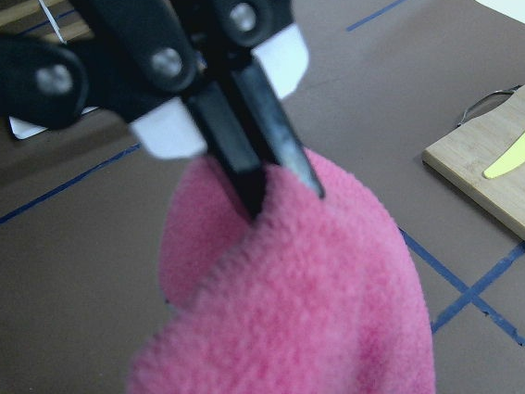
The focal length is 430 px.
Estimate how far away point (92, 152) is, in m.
0.569
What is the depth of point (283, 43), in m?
0.102
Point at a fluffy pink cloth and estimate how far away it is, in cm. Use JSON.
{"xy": [298, 334], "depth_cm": 9.6}
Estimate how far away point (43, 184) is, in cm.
54.5
